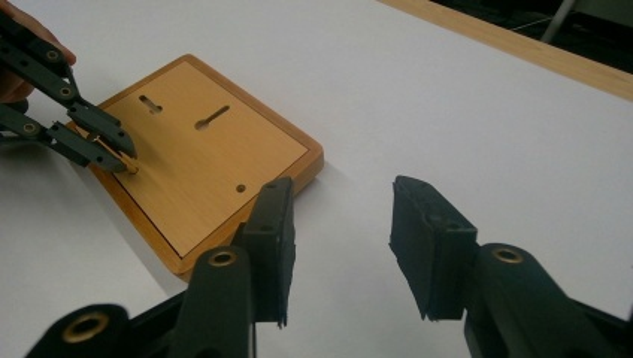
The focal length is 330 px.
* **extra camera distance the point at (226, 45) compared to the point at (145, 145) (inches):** 4.6
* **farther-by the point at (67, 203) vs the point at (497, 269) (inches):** 6.4
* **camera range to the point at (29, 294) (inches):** 7.4
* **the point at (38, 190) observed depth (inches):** 9.1
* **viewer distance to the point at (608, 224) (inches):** 8.8
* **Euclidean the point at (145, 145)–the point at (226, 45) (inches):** 6.7
